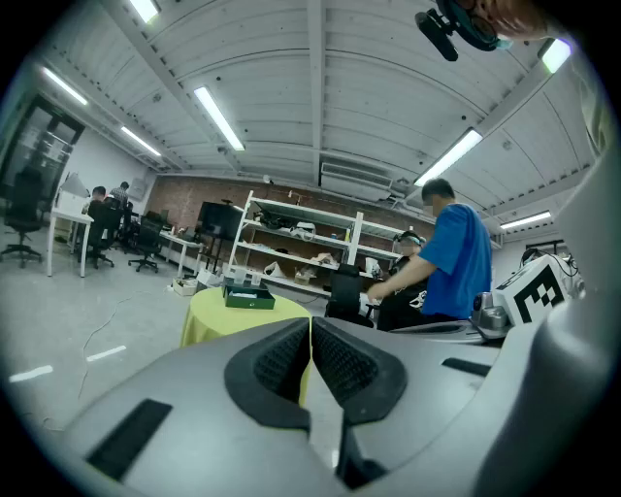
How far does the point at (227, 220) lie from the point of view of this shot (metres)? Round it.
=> 2.84
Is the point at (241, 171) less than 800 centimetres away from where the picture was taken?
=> Yes.
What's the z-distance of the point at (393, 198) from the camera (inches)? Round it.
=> 110
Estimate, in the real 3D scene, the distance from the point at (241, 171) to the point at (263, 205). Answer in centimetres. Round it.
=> 152
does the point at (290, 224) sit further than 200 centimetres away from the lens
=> Yes.
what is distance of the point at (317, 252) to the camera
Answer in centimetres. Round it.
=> 313
